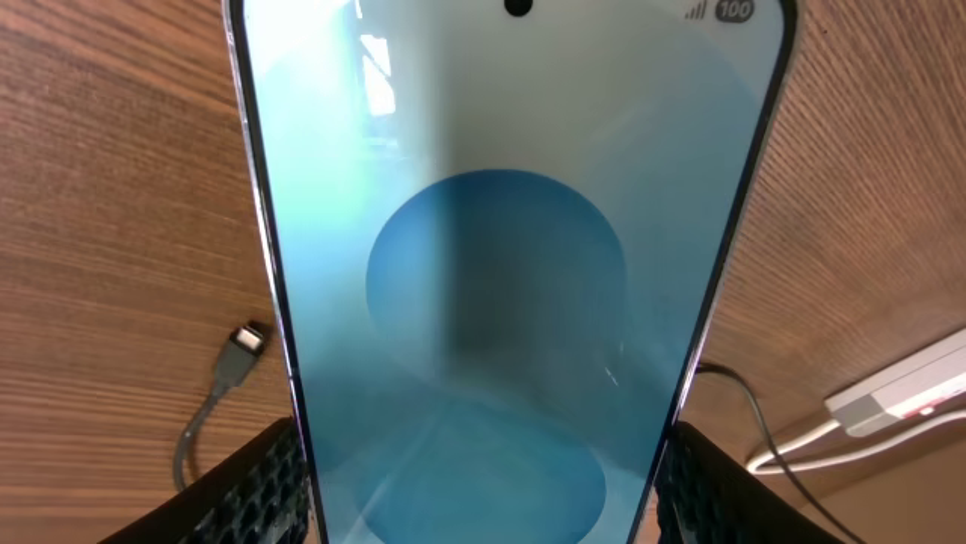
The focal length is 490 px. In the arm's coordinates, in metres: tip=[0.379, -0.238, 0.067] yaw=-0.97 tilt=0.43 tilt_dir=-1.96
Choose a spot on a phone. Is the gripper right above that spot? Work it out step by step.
Phone: pixel (504, 144)
Where the gripper would land: (479, 447)
Offset right in the image ≈ 0.007 m
Offset up in the image ≈ 0.056 m
Image right, in the arm's axes = (cos(yaw), sin(yaw)) = (cos(-0.97), sin(-0.97)) = (0.565, -0.825)
Image up, in the arm's axes = (-sin(yaw), cos(yaw)) = (0.825, 0.565)
Move = offset right × image right + offset up × image up = 0.007 × (0.565, -0.825) + 0.056 × (0.825, 0.565) = (0.050, 0.026) m
Goal = tip + move = (0.379, -0.238) + (0.050, 0.026) = (0.429, -0.212) m
Length of the move = √(0.050² + 0.026²) = 0.056 m
Lined up (within 0.02 m)? 0.056 ≥ 0.02, so no
